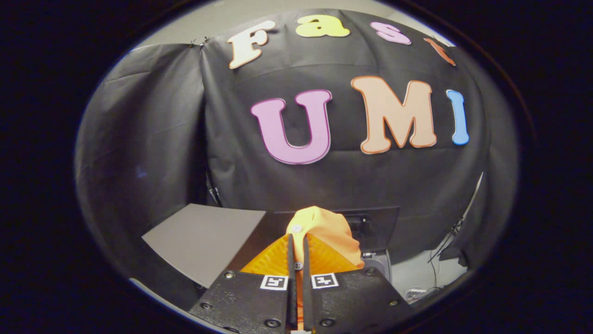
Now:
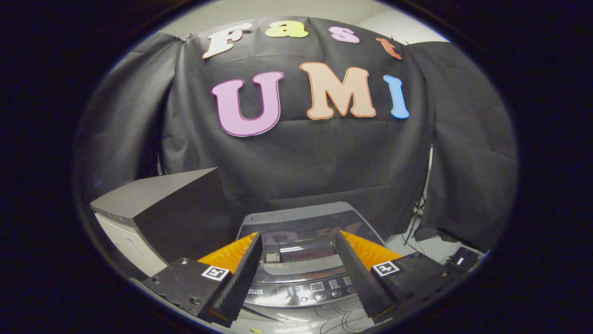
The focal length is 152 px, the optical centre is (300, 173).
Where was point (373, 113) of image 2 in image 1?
[434, 141]
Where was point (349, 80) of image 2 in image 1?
[410, 100]
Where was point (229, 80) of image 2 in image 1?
[268, 100]
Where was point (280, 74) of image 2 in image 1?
[328, 94]
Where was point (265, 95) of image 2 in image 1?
[312, 121]
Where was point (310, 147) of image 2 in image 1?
[362, 179]
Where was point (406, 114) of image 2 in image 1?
[466, 139]
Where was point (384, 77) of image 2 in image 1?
[447, 92]
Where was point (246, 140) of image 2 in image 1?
[295, 168]
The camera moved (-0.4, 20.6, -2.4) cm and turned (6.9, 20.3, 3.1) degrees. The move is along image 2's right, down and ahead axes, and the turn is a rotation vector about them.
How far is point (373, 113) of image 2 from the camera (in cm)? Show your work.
In image 1: (434, 141)
Lens distortion: too large to triangulate
Depth by eye: about 58.6 cm
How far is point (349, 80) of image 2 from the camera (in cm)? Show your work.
In image 1: (410, 100)
Lens distortion: too large to triangulate
Depth by eye: about 51.1 cm
